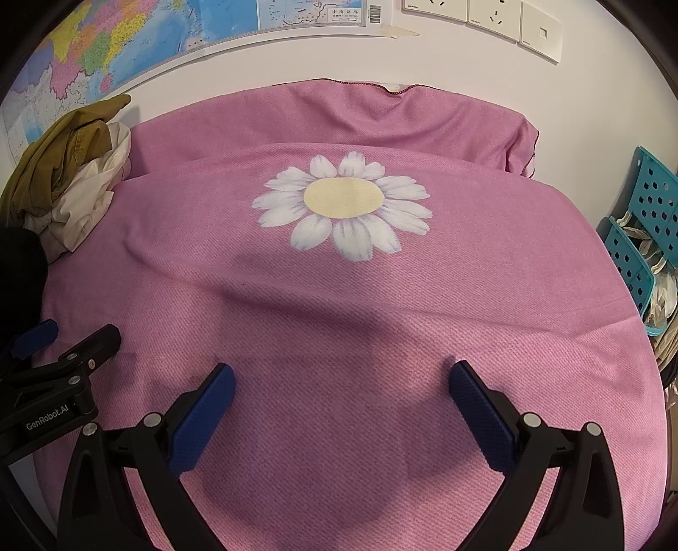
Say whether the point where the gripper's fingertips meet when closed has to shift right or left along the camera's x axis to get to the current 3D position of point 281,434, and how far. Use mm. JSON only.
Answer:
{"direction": "left", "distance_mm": 26}

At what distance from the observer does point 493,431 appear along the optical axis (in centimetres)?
6.7

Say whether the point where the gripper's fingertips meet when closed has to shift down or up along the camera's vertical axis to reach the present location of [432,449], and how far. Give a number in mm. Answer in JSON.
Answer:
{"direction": "down", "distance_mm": 31}

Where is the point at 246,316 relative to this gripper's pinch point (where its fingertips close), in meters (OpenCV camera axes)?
(-0.051, -0.024, 0.007)

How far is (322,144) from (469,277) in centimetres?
19.3

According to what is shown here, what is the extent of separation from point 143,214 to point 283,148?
161mm

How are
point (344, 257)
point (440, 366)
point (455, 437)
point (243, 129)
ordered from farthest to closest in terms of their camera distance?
point (243, 129)
point (344, 257)
point (440, 366)
point (455, 437)

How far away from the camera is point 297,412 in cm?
10.7

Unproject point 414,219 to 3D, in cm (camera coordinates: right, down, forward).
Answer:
(5.5, -5.3, 18.2)

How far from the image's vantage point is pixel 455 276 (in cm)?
15.0

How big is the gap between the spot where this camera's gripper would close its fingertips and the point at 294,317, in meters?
0.035

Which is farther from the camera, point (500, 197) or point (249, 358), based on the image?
point (500, 197)

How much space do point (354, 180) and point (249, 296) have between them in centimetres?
13.8

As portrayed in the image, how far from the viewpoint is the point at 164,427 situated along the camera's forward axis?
0.060 m

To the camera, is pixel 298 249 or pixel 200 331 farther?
pixel 298 249

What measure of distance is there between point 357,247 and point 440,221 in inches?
2.77

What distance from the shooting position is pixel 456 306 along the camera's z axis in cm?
13.7

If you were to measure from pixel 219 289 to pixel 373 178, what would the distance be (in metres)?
0.159

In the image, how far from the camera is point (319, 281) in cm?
14.9

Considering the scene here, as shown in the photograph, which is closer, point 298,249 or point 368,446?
point 368,446

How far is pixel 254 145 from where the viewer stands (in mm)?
310

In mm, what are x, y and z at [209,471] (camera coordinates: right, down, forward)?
(-58, 80, 87)

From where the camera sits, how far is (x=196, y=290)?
0.148 metres

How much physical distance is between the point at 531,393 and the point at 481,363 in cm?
3.6

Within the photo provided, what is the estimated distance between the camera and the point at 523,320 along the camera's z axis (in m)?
0.129

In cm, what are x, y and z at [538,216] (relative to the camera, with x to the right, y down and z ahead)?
(18.9, -7.3, 18.9)

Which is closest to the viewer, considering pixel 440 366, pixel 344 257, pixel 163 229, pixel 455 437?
pixel 455 437
